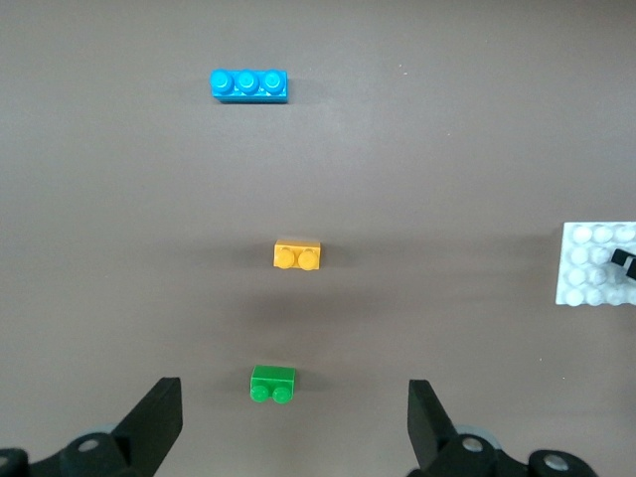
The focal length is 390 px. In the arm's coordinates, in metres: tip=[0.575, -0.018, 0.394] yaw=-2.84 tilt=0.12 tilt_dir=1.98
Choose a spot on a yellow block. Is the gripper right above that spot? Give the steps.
Yellow block: pixel (292, 253)
Where the gripper would land: (310, 227)
Error right in the image ≈ -0.023 m
Error up in the image ≈ -0.028 m
Image right, in the arm's axes = (cos(yaw), sin(yaw)) = (cos(-2.84), sin(-2.84)) = (-0.955, -0.297)
Image up, in the arm's axes = (-sin(yaw), cos(yaw)) = (0.297, -0.955)
Move = error right · image right + error up · image up = -0.023 · (-0.955, -0.297) + (-0.028) · (0.297, -0.955) = (0.014, 0.034) m
Goal = tip + move = (0.575, -0.018) + (0.014, 0.034) = (0.589, 0.016) m
Length of the move = √(0.014² + 0.034²) = 0.037 m
Lined up (within 0.02 m)? 0.037 ≥ 0.02, so no
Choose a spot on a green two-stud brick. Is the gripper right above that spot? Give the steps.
Green two-stud brick: pixel (272, 382)
Where the gripper would land: (310, 227)
Error right in the image ≈ -0.060 m
Error up in the image ≈ -0.222 m
Image right, in the arm's axes = (cos(yaw), sin(yaw)) = (cos(-2.84), sin(-2.84)) = (-0.955, -0.297)
Image up, in the arm's axes = (-sin(yaw), cos(yaw)) = (0.297, -0.955)
Move = error right · image right + error up · image up = -0.060 · (-0.955, -0.297) + (-0.222) · (0.297, -0.955) = (-0.009, 0.230) m
Goal = tip + move = (0.575, -0.018) + (-0.009, 0.230) = (0.566, 0.212) m
Length of the move = √((-0.009)² + 0.230²) = 0.230 m
Lined up (within 0.02 m)? 0.230 ≥ 0.02, so no
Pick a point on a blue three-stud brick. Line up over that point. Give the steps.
Blue three-stud brick: pixel (248, 84)
Where the gripper would land: (310, 227)
Error right in the image ≈ -0.071 m
Error up in the image ≈ 0.188 m
Image right, in the arm's axes = (cos(yaw), sin(yaw)) = (cos(-2.84), sin(-2.84)) = (-0.955, -0.297)
Image up, in the arm's axes = (-sin(yaw), cos(yaw)) = (0.297, -0.955)
Move = error right · image right + error up · image up = -0.071 · (-0.955, -0.297) + 0.188 · (0.297, -0.955) = (0.124, -0.158) m
Goal = tip + move = (0.575, -0.018) + (0.124, -0.158) = (0.699, -0.176) m
Length of the move = √(0.124² + (-0.158)²) = 0.201 m
Lined up to begin with (within 0.02 m)? 0.201 ≥ 0.02, so no
